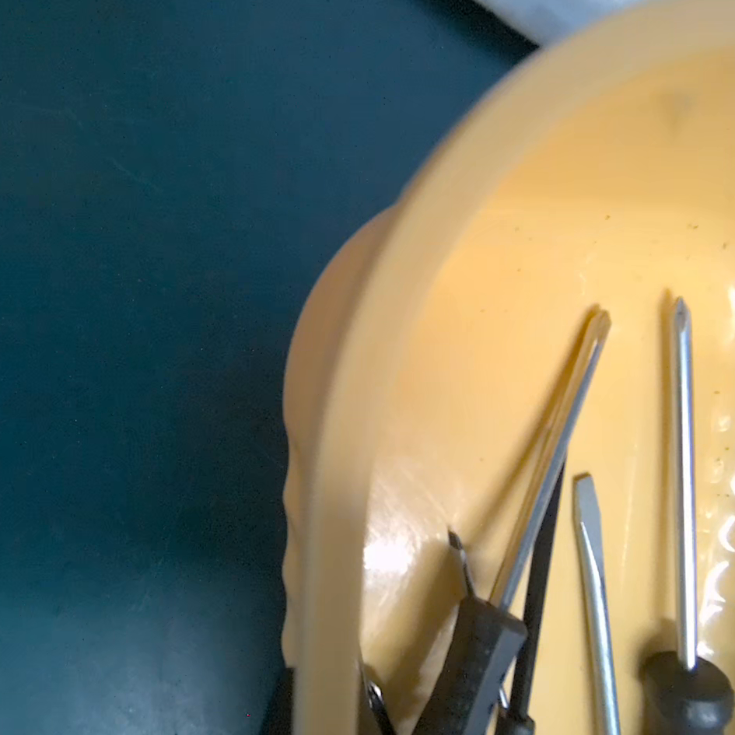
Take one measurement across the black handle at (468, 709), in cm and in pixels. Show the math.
Actual size ≈ 1.2 cm
Endpoints: (430, 696), (490, 717)
Size in pixels = √((490 − 430)² + (717 − 696)²) = 64 px
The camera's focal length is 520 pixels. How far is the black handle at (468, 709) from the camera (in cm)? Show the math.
Distance = focal length × actual size ÷ size in pixels = 520 × 1.2 ÷ 64 = 9.8 cm
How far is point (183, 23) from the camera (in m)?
0.145
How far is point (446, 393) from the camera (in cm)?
12.0
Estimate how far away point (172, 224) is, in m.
0.142
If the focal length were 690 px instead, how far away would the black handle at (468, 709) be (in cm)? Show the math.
Distance = focal length × actual size ÷ size in pixels = 690 × 1.2 ÷ 64 = 12.9 cm
